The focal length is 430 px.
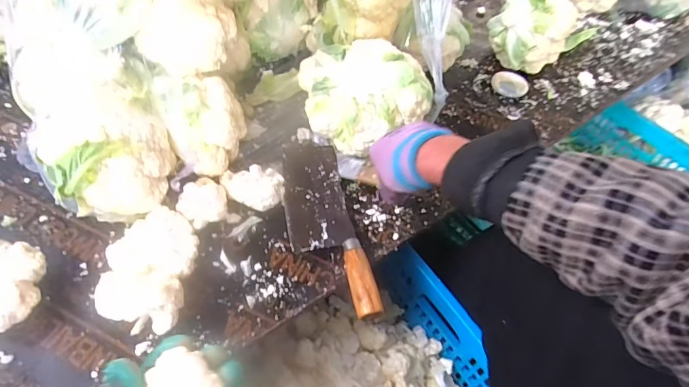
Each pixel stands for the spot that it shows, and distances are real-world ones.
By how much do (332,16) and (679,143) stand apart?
822mm

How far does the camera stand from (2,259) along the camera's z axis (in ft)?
1.554

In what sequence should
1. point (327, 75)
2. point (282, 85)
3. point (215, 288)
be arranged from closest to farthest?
1. point (215, 288)
2. point (327, 75)
3. point (282, 85)

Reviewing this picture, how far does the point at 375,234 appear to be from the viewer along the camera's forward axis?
588mm

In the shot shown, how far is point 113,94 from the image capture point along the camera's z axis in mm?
535

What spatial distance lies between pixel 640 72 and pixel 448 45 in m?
0.503

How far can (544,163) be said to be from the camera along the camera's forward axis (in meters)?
0.365

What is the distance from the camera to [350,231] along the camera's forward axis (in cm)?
56.2

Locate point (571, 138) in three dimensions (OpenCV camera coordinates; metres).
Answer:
(0.607, -0.148, 1.136)

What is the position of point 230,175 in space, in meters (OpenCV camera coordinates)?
(-0.158, -0.025, 0.586)

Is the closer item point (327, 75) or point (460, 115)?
point (327, 75)

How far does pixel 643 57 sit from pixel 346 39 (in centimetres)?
75.2

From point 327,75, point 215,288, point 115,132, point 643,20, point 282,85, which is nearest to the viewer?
point 115,132

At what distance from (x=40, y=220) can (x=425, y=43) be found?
1.853 feet

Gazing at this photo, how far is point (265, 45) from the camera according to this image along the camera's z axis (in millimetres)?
753

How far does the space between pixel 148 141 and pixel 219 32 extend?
17.8 centimetres

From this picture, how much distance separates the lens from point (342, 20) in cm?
68.4

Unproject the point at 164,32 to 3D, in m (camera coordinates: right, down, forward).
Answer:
(-0.232, -0.206, 0.546)

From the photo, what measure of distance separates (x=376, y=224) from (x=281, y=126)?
9.36 inches

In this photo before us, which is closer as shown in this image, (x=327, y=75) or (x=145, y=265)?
(x=145, y=265)

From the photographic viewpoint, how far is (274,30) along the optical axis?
0.745 meters

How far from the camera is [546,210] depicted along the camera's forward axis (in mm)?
350

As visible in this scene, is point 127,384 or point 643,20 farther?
point 643,20
